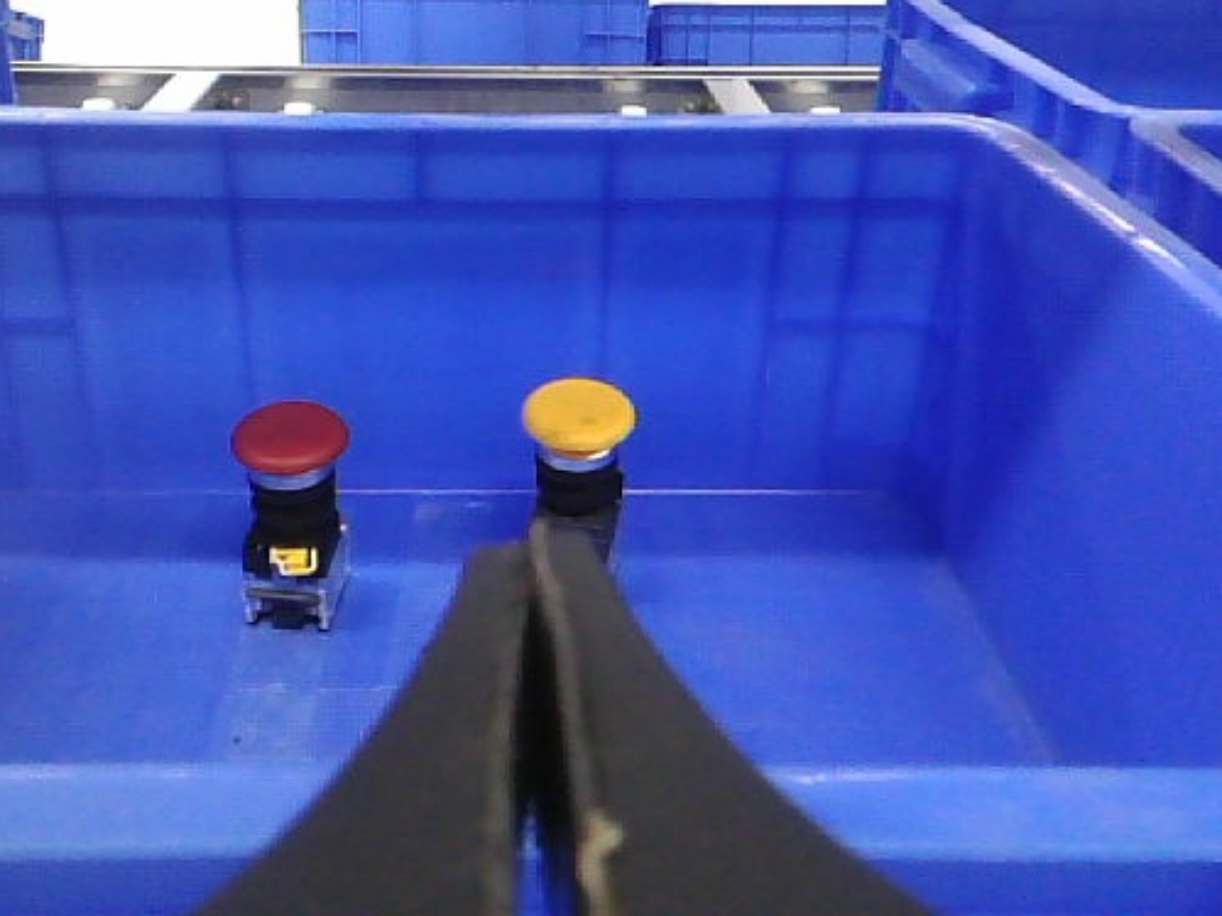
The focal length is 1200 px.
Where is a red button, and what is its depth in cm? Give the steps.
Location: (290, 439)
Endpoints: (233, 438), (348, 438)
Size in the image = 348 - 233 = 115 px
True size ≈ 3.8 cm
Depth = focal length * true size / size in the image = 1200 * 3.8 / 115 = 39.7 cm
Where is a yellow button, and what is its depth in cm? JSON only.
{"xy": [579, 415], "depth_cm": 40.8}
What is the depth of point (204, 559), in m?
0.46
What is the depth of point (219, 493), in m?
0.50
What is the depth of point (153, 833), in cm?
15.8
